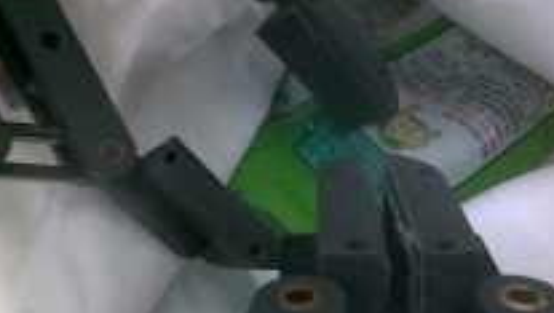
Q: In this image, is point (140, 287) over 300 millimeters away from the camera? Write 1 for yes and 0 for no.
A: 0
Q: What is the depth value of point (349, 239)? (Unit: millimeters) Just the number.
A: 77
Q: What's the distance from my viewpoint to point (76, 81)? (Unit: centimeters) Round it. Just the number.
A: 11
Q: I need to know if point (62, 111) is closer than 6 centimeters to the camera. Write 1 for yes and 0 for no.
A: 0
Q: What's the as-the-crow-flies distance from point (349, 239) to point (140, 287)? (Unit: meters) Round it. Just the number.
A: 0.08
